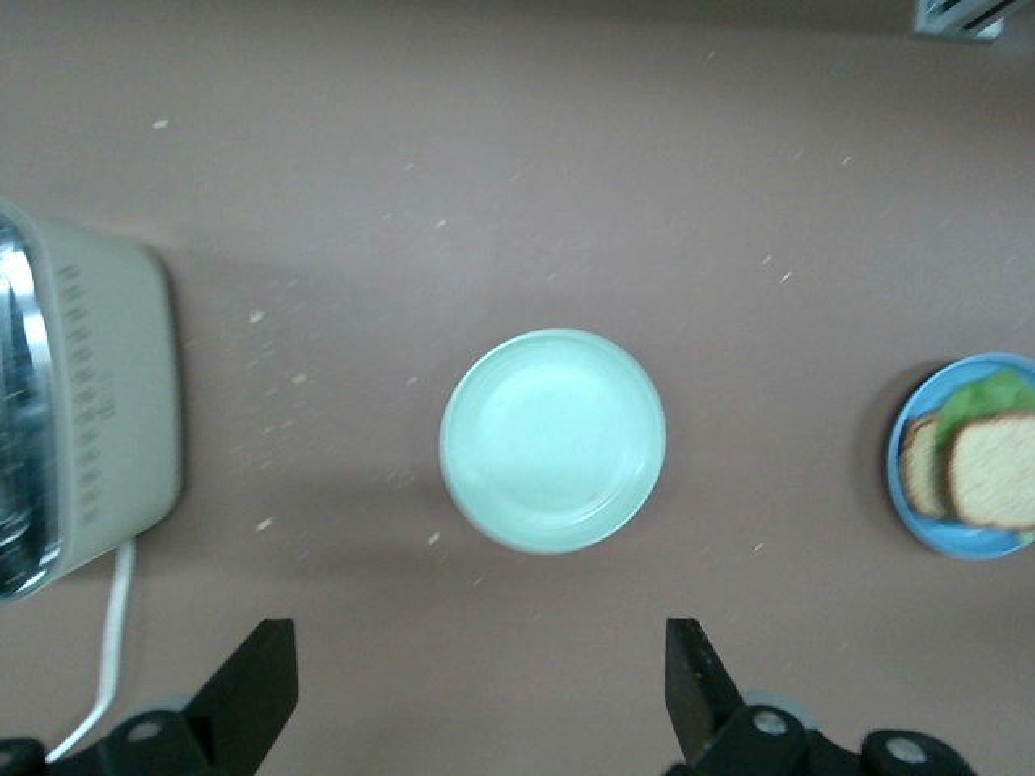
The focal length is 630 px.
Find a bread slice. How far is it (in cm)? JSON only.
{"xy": [990, 469], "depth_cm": 56.2}
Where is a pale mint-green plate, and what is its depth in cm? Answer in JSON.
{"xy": [552, 443], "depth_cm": 57.3}
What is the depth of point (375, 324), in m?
0.56
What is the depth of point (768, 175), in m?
0.58
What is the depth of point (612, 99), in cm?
56.3
